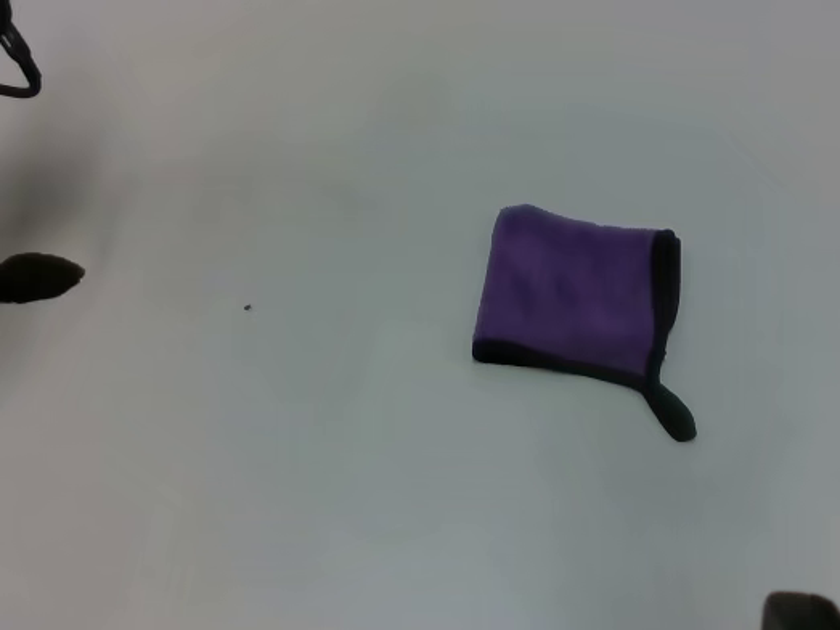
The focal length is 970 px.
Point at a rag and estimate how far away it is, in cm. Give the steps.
Location: (570, 294)
Opposite edges: (481, 300), (669, 335)
Apparent span = √((669 − 481)² + (335 − 300)²) = 191 px
Physical span ≈ 11.2 cm
Distance from the camera = focal length × physical span / apparent span = 970 × 11.2 / 191 = 56.9 cm
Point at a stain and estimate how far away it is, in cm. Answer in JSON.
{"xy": [248, 307], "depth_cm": 59.1}
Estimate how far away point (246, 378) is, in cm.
56.2
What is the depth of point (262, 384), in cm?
55.9
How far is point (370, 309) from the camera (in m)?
0.591
